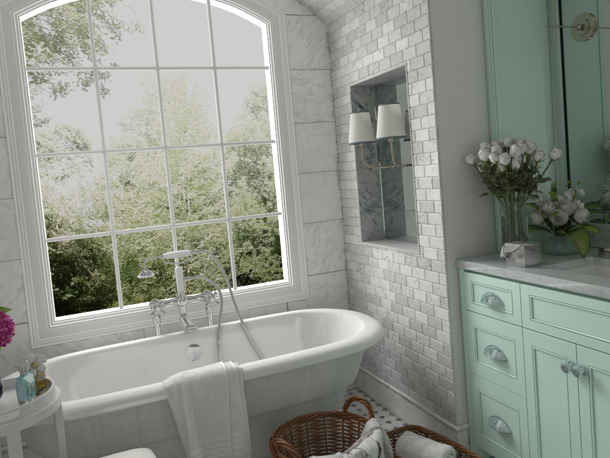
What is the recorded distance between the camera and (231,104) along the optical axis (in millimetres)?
8773

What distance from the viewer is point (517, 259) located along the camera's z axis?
2606 millimetres

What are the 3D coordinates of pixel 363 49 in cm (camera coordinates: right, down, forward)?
(38, -117, 342)

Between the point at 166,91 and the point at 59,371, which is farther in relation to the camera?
the point at 166,91

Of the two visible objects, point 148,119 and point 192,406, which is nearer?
point 192,406

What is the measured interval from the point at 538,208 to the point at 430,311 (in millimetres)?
830

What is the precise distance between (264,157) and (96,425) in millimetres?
6944

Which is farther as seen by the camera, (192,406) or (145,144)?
(145,144)

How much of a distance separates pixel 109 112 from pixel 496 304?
7.01 meters

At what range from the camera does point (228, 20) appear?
28.4ft

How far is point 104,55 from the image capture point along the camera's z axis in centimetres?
797

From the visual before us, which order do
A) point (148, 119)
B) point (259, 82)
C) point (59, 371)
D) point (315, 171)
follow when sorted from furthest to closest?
point (259, 82)
point (148, 119)
point (315, 171)
point (59, 371)

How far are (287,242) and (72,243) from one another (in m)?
5.34

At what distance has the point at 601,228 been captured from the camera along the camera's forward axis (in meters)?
2.88

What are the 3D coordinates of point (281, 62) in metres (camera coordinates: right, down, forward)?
(-0.17, -1.18, 3.74)

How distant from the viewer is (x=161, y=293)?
337 inches

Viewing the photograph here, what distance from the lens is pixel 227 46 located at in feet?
28.5

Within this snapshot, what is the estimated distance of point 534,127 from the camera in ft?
9.93

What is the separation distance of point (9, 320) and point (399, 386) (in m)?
2.37

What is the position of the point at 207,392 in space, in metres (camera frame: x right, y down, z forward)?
(-0.45, 0.76, 2.52)

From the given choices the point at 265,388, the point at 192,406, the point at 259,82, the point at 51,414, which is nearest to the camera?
the point at 51,414

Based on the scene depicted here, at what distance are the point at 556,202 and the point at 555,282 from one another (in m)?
0.65

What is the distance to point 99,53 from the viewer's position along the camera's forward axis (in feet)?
26.1
